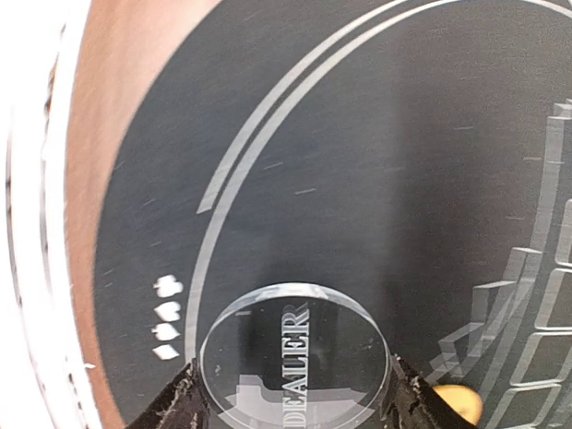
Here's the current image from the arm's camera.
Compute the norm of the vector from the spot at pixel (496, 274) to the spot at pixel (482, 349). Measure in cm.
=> about 3.8cm
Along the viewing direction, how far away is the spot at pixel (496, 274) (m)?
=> about 0.114m
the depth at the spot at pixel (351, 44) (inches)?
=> about 4.2in
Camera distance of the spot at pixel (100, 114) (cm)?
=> about 11.4cm
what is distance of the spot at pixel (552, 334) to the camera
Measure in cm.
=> about 11.6cm
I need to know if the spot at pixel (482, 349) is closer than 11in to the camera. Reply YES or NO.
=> YES
